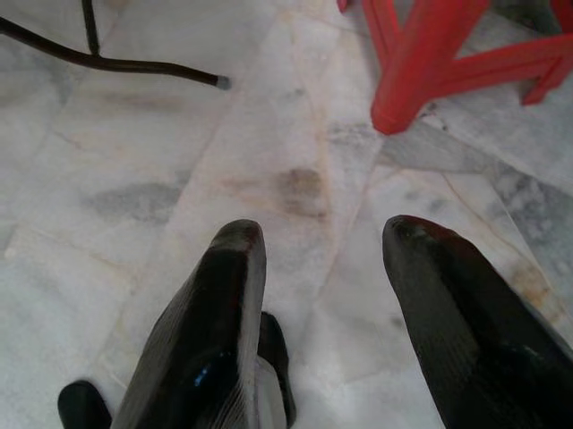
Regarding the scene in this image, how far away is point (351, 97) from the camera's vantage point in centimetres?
72.8

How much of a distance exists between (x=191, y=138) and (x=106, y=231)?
0.24 m

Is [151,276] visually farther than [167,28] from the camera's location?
No

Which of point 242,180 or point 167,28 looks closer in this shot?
point 242,180

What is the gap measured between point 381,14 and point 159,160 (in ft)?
1.59

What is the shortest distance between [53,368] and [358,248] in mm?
593

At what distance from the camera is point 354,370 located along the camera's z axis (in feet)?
2.06

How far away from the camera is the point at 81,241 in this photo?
69.7 cm

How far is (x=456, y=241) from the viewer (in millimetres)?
76

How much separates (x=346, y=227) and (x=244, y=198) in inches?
7.93

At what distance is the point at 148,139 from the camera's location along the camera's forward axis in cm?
73.5

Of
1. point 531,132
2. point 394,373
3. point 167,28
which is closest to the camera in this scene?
point 394,373

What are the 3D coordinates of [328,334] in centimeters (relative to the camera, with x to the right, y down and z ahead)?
(7.3, 21.8, 64.0)

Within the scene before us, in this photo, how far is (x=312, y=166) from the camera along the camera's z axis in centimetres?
70.4

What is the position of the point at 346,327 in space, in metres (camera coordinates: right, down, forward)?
(0.107, 0.205, 0.641)

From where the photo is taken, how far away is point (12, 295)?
684mm

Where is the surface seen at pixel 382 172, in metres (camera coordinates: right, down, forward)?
(0.185, -0.077, 0.696)

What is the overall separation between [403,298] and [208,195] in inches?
25.24

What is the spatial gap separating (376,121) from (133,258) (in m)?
0.53

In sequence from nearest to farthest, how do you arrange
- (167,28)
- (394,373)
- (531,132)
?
(394,373), (531,132), (167,28)

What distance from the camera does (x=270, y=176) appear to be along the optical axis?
0.70 m

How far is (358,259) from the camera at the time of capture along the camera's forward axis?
2.181 feet
